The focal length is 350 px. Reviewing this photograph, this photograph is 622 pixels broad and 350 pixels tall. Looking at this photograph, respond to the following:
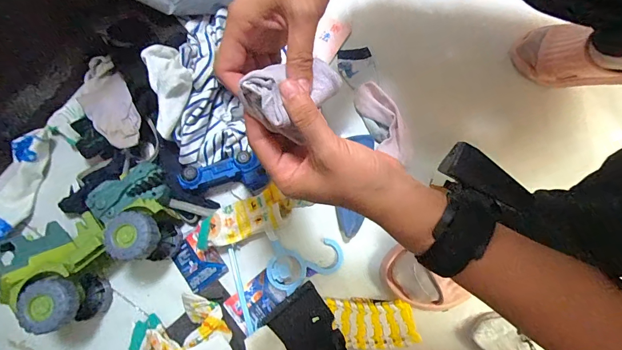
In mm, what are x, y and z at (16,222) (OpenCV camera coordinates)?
(-430, 69, 513)

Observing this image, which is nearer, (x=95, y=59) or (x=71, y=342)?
(x=71, y=342)

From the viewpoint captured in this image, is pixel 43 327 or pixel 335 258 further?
pixel 335 258

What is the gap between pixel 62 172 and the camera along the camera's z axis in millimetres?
569

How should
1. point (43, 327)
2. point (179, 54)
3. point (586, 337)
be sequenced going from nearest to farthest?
point (586, 337) → point (43, 327) → point (179, 54)

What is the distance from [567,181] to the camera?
1.905 ft

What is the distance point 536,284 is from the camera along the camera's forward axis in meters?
0.252

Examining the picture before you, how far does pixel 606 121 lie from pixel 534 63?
0.171 meters

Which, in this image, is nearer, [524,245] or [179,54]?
[524,245]

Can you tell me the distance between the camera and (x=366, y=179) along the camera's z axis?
251 mm

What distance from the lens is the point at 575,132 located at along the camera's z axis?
1.996ft

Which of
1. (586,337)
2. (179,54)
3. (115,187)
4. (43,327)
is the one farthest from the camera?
(179,54)

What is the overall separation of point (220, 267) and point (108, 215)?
16.3 cm

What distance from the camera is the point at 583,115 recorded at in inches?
24.12

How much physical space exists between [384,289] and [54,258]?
0.433m

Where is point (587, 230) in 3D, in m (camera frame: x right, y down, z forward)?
(0.200, 0.040, 0.253)

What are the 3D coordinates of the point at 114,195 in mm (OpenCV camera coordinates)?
(-257, 26, 457)

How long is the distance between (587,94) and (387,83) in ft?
1.165

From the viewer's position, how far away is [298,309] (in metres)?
0.483

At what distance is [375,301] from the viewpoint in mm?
499

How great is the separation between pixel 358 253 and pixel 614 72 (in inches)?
17.72

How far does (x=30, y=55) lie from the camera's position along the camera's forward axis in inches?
19.08

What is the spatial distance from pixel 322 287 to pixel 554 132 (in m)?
0.487
